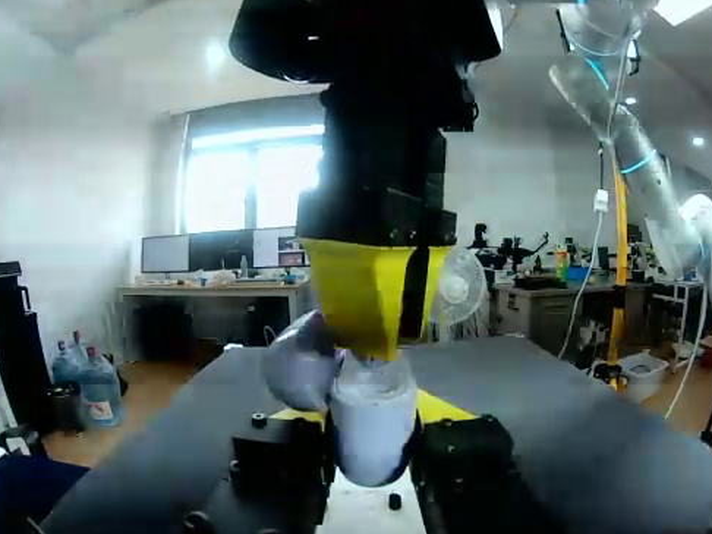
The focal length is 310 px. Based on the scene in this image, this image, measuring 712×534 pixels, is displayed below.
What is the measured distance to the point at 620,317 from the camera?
719 mm

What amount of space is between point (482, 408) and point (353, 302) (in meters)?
0.37

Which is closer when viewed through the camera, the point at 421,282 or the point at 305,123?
the point at 421,282

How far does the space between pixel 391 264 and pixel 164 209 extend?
3358 mm

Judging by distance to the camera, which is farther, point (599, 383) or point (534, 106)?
point (534, 106)

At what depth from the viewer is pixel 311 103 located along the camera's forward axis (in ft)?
8.95

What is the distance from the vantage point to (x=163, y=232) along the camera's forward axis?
8.898 feet

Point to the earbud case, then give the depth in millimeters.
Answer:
(372,432), 78 millimeters

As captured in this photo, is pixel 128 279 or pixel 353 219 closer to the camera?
pixel 353 219

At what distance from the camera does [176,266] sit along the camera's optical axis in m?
2.42

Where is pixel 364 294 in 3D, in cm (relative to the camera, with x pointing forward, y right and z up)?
(7.8, 0.2, -0.7)

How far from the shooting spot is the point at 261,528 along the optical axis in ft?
0.16

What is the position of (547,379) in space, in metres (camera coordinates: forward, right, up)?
(0.406, 0.308, -0.181)

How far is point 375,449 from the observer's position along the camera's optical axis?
80mm

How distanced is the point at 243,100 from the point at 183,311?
217.2 cm

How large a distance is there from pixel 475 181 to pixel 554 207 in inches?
35.01

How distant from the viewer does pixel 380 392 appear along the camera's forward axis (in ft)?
0.26

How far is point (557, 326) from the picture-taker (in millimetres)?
1346
